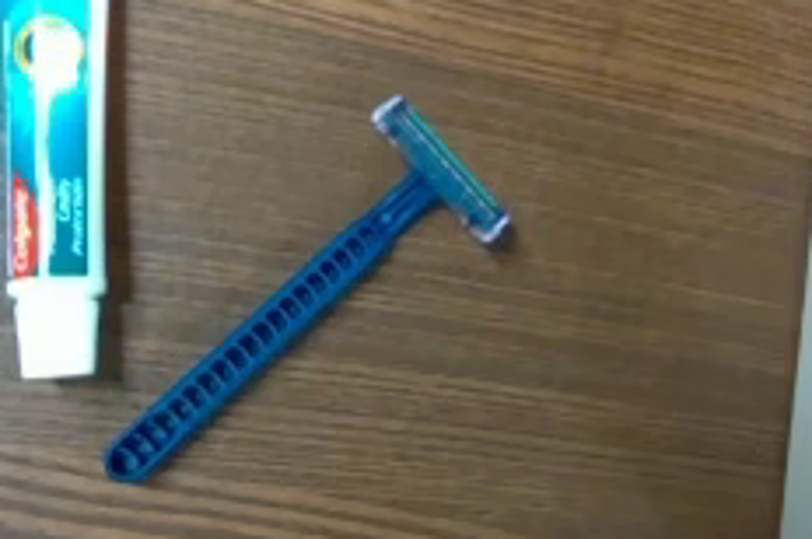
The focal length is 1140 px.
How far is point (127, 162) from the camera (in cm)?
28.1
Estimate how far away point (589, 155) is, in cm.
31.6
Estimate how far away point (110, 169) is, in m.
0.280
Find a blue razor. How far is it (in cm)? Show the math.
Location: (439, 180)
Opposite edges: (109, 468), (456, 157)
Span in the image = sqrt((456 - 109)**2 + (468 - 157)**2) = 466 px
Physical span ~ 11.1 cm
Depth = focal length * physical span / span in the image = 1140 * 11.1 / 466 = 27.2 cm
